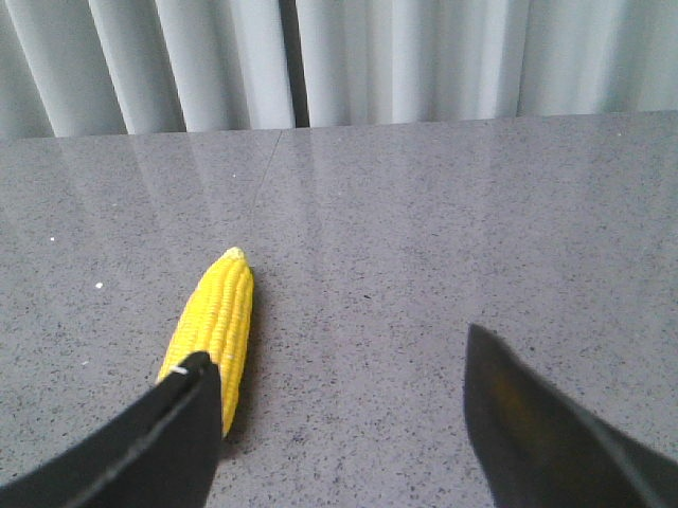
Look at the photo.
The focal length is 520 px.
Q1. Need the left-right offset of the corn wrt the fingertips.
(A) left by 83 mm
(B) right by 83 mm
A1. (A) left by 83 mm

